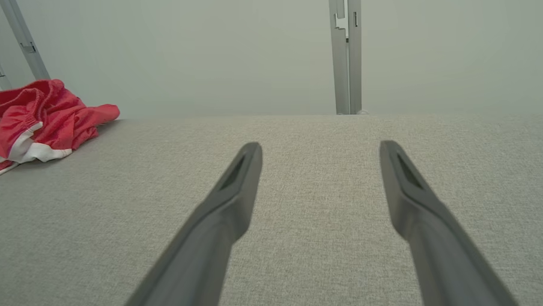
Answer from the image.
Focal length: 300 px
Q: hey which is further back, pixel [304, 58] or the garment at [36, 124]
Answer in JSON.
A: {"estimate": "pixel [304, 58]"}
Q: hey which is further back, pixel [77, 124] or pixel [268, 0]
Answer in JSON.
A: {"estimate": "pixel [268, 0]"}
Q: hey which is further back, pixel [3, 205] or pixel [129, 128]
Answer in JSON.
A: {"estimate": "pixel [129, 128]"}
Q: hey which is further back, pixel [73, 168] or pixel [491, 4]
Answer in JSON.
A: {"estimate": "pixel [491, 4]"}
Q: Let me check the distance from the garment at [36, 124] to pixel [77, 124]. Measure in inches. Roughly is fine. Answer in JSON.
A: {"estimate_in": 2}
Q: how far pixel [3, 205] from pixel [268, 0]
Measure in inches. Roughly is fine. Answer in JSON.
A: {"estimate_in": 23}
Q: Pixel [304, 58] and pixel [491, 4]: distance (inches)? Roughly is fine. Answer in JSON.
A: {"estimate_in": 17}
